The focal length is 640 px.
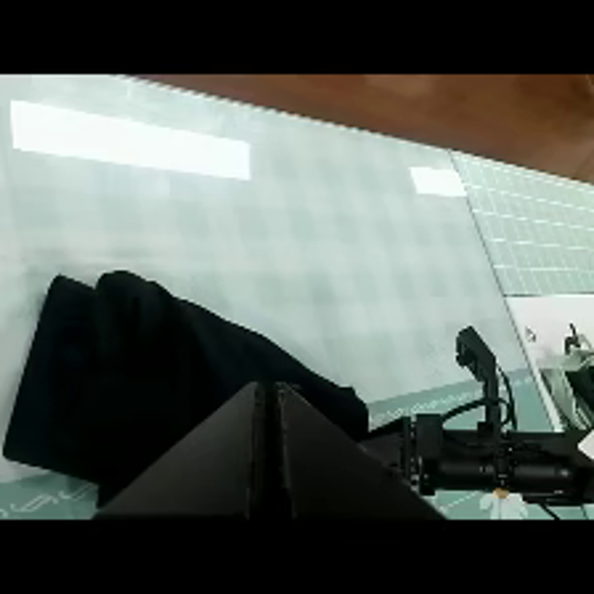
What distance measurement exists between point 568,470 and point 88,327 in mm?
409

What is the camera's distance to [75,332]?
503 mm

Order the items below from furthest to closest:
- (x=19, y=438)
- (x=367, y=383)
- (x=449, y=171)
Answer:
1. (x=449, y=171)
2. (x=367, y=383)
3. (x=19, y=438)

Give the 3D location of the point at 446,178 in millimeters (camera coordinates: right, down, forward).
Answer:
(264, -200, 990)

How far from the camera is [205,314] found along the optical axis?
58.6 cm

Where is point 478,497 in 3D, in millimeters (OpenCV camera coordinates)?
(241, 227, 760)

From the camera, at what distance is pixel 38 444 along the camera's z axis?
0.459 m

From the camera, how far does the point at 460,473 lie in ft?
1.758

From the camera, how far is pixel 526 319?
98.5 centimetres

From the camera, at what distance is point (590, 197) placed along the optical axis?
1.352 metres

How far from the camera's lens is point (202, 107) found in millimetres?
703

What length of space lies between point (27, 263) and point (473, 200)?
73.7 centimetres

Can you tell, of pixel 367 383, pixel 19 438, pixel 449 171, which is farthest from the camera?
pixel 449 171

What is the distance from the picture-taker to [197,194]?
65.0cm

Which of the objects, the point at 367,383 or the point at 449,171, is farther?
the point at 449,171

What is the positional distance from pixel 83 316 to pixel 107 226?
9.8cm

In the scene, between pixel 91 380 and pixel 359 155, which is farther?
pixel 359 155

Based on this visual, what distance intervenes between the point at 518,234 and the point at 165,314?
739 millimetres

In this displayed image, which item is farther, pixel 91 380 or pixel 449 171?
pixel 449 171

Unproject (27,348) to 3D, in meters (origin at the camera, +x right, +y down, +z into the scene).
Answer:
(-0.189, 0.032, 0.484)

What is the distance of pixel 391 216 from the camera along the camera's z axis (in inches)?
33.74

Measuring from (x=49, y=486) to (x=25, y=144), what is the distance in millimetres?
287

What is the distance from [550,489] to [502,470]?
0.143 feet
